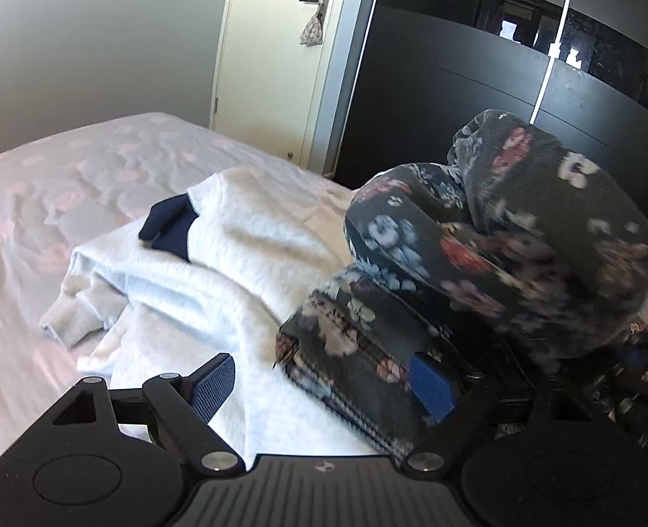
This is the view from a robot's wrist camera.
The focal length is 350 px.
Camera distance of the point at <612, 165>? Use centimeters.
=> 96.1 centimeters
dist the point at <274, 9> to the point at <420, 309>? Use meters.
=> 1.976 meters
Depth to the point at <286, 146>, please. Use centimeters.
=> 189.4 centimeters
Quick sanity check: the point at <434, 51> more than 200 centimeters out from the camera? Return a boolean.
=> false
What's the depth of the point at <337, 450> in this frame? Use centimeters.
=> 14.9 centimeters
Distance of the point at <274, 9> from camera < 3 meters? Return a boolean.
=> true
